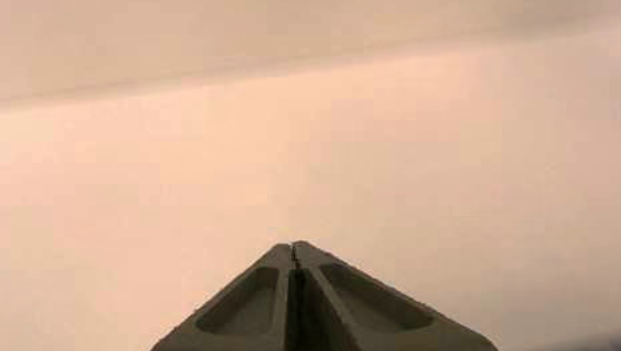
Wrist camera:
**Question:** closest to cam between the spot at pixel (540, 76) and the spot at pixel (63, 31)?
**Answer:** spot at pixel (63, 31)

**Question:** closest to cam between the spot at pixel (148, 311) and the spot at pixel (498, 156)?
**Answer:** spot at pixel (148, 311)

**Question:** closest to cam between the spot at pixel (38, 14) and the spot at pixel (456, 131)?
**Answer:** spot at pixel (38, 14)

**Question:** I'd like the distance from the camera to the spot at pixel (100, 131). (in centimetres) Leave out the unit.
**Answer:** 57

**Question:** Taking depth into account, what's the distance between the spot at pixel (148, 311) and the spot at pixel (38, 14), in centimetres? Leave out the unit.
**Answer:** 31

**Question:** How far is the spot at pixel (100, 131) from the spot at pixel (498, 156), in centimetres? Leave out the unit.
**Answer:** 40

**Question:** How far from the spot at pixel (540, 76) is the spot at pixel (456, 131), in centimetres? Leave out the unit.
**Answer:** 15

